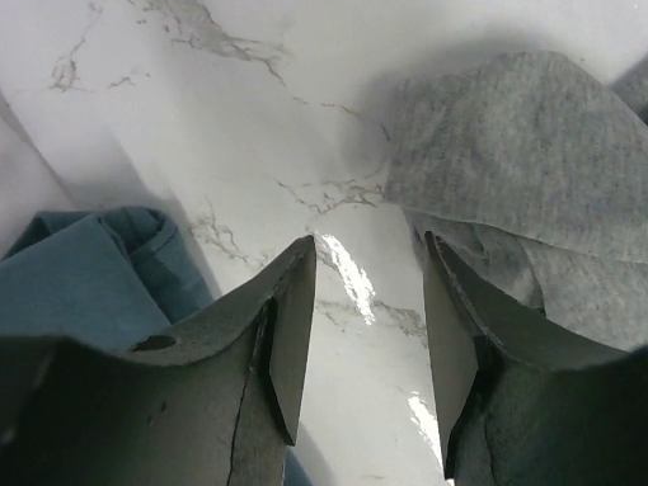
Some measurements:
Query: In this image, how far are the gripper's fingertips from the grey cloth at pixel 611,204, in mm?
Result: 80
